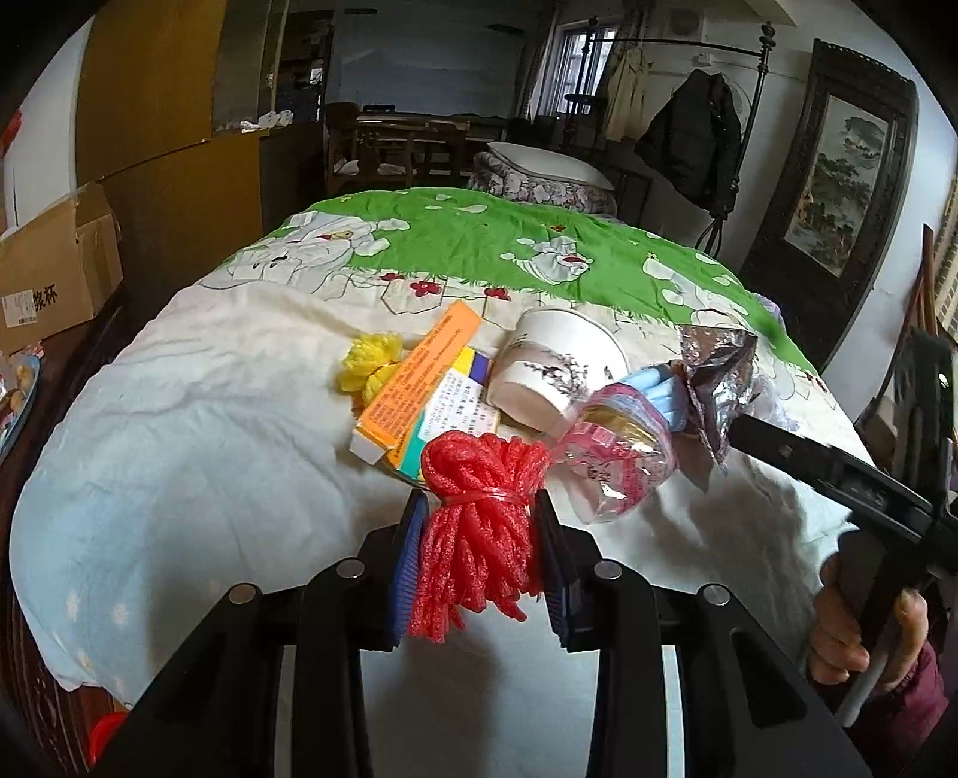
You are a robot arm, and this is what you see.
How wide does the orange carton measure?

0.8 in

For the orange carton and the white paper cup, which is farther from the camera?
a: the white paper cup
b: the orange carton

a

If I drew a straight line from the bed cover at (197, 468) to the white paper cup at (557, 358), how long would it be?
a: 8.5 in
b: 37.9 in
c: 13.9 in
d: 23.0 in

a

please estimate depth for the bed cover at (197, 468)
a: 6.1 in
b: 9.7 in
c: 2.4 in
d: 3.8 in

a

